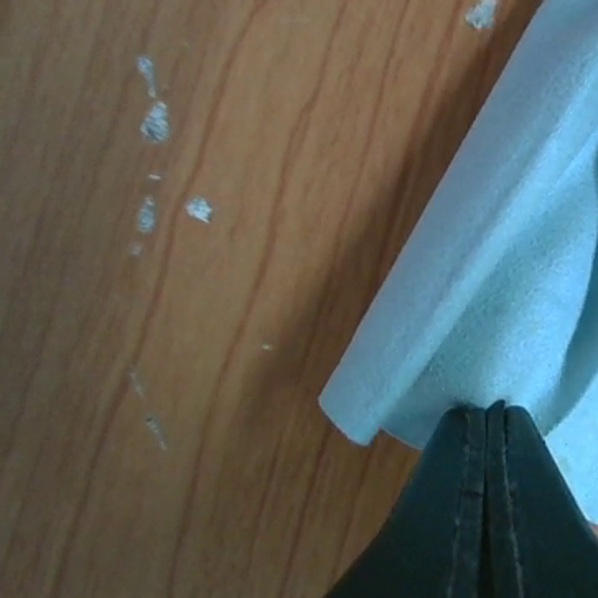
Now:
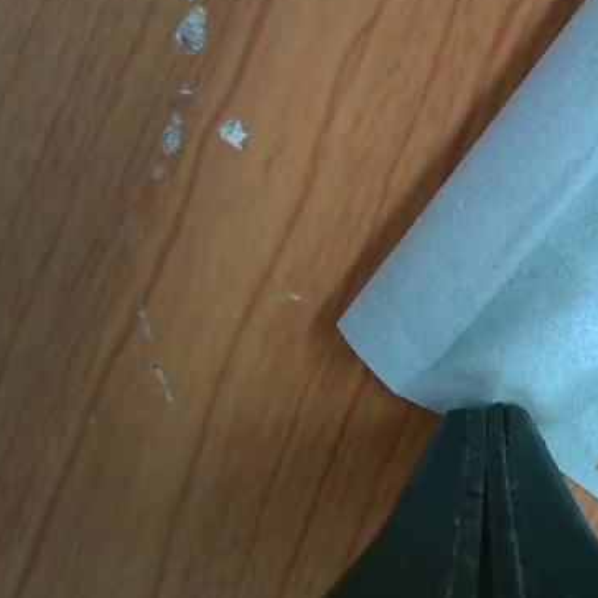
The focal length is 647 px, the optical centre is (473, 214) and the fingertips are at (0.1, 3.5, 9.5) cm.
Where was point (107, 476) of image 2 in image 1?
[114, 521]
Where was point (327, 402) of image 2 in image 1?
[302, 438]
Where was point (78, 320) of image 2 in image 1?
[77, 386]
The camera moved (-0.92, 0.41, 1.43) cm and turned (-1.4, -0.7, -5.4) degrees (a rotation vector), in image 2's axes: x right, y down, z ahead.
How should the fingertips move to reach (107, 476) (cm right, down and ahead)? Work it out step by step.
Same point in image 1: (114, 521)
Lens distortion: small
Without the rotation = (114, 521) rotated by (1.4, 0.7, 5.4) degrees = (102, 466)
Parallax in y = 466 - 476 = -10 px
Pixels from centre = 466 - 214 = 252 px
Depth = (focal length * move down - pixels from centre * move ahead) / parallax = (647 * 0.41 - 252 * 1.43) / (-10) = (265.27 - 360.36) / (-10) = -95.09 / (-10) = 9.5 cm
Right of the camera = (x - centre x) * depth / focal length = (107 - 473) * 9.5 / 647 = -5.4 cm
Down from the camera = (y - centre y) * depth / focal length = (476 - 214) * 9.5 / 647 = 3.8 cm
From the fingertips = (right, down, depth) - fingertips = (-5.4, 3.8, 9.5) - (0.1, 3.5, 9.5) = (-5.5, 0.3, 0.0) cm
Between the fingers? no
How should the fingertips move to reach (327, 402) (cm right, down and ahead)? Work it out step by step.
Same point in image 1: (302, 438)
Lens distortion: small
Without the rotation = (302, 438) rotated by (1.4, 0.7, 5.4) degrees = (292, 403)
Parallax in x = 292 - 327 = -35 px
Pixels from centre = 292 - 473 = -181 px
Depth = (focal length * move right - pixels from centre * move ahead) / parallax = (647 * (-0.92) - (-181) * 1.43) / (-35) = (-595.24 - (-258.83)) / (-35) = -336.41 / (-35) = 9.6 cm
Right of the camera = (x - centre x) * depth / focal length = (327 - 473) * 9.6 / 647 = -2.2 cm
Down from the camera = (y - centre y) * depth / focal length = (402 - 214) * 9.6 / 647 = 2.8 cm
From the fingertips = (right, down, depth) - fingertips = (-2.2, 2.8, 9.6) - (0.1, 3.5, 9.5) = (-2.3, -0.7, 0.1) cm
Between the fingers? maybe
